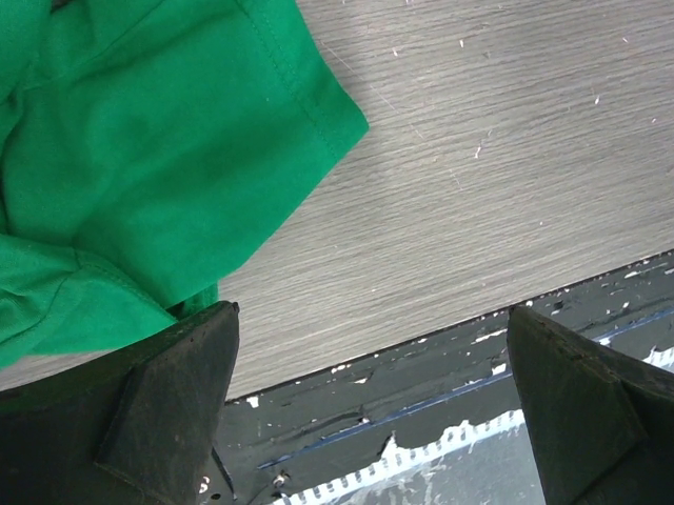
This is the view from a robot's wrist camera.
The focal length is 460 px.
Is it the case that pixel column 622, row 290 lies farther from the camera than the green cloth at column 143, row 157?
Yes

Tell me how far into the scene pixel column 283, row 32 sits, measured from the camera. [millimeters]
The camera is 192 mm from pixel column 283, row 32.

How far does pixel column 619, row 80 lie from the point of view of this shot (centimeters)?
24.6 cm or so.

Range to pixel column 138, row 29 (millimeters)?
Roughly 179 mm.

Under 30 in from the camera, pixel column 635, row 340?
Yes

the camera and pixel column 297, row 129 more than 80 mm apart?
Yes

